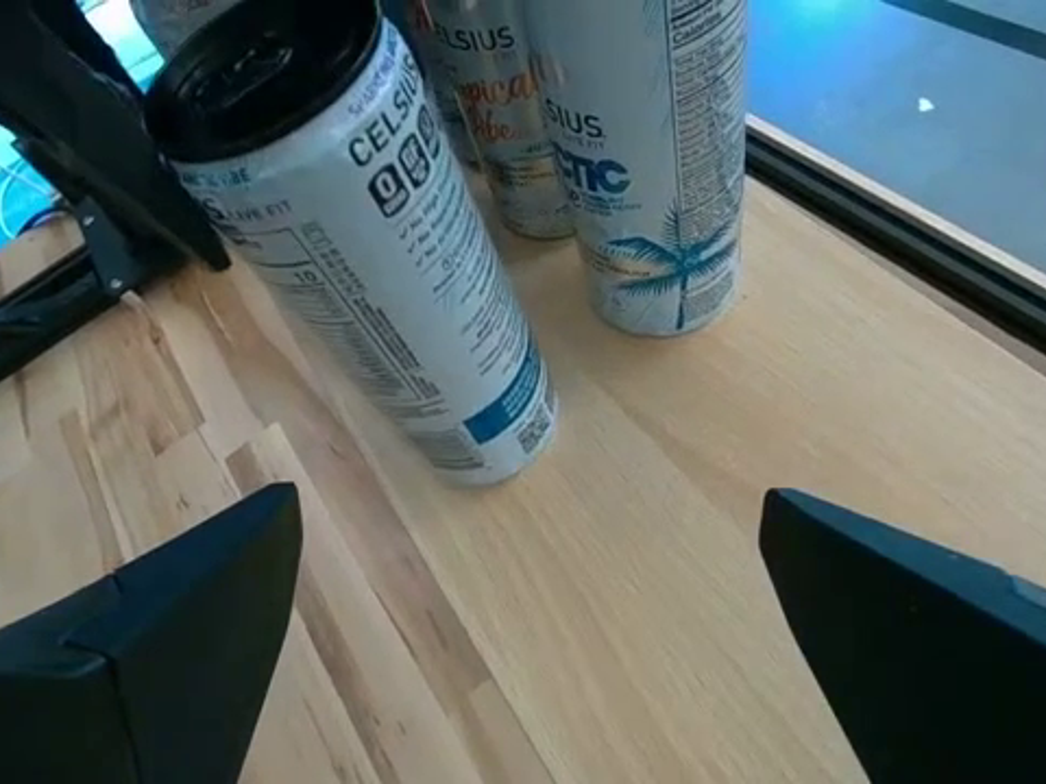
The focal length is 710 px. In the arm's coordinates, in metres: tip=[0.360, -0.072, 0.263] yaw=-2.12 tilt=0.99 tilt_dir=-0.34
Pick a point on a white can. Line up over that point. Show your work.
White can: at (471, 46)
Going straight down, the gripper lands at: (644, 683)
Error right in the image ≈ -0.022 m
Error up in the image ≈ 0.178 m
Image right, in the arm's axes = (cos(yaw), sin(yaw)) = (cos(-2.12), sin(-2.12)) = (-0.522, -0.853)
Image up, in the arm's axes = (-sin(yaw), cos(yaw)) = (0.853, -0.522)
Move = error right × image right + error up × image up = -0.022 × (-0.522, -0.853) + 0.178 × (0.853, -0.522) = (0.163, -0.074) m
Goal = tip + move = (0.360, -0.072) + (0.163, -0.074) = (0.523, -0.146) m
Length of the move = √(0.163² + (-0.074)²) = 0.179 m
Lined up already (within 0.02 m)? 0.179 ≥ 0.02, so no
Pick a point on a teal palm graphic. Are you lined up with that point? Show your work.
Teal palm graphic: at (683, 260)
Going straight down, the gripper lands at: (644, 683)
Error right in the image ≈ 0.033 m
Error up in the image ≈ 0.117 m
Image right, in the arm's axes = (cos(yaw), sin(yaw)) = (cos(-2.12), sin(-2.12)) = (-0.522, -0.853)
Image up, in the arm's axes = (-sin(yaw), cos(yaw)) = (0.853, -0.522)
Move = error right × image right + error up × image up = 0.033 × (-0.522, -0.853) + 0.117 × (0.853, -0.522) = (0.083, -0.089) m
Goal = tip + move = (0.360, -0.072) + (0.083, -0.089) = (0.443, -0.161) m
Length of the move = √(0.083² + (-0.089)²) = 0.122 m
Lined up (within 0.02 m)? 0.122 ≥ 0.02, so no
